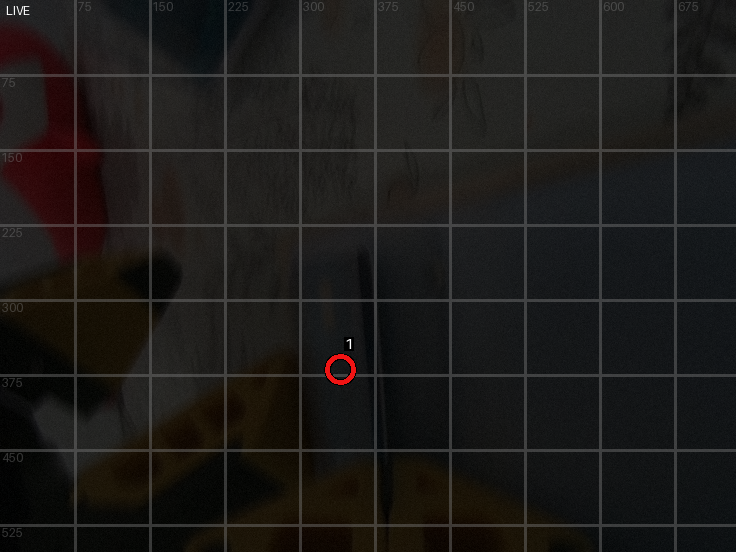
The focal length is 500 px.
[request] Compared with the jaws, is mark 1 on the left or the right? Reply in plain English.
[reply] From what I can see, left.
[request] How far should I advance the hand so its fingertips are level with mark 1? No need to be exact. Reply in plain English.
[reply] 28 mm from the fingertips.
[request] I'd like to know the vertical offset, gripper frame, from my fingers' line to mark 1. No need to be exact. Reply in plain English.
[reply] Should be 7 mm up.
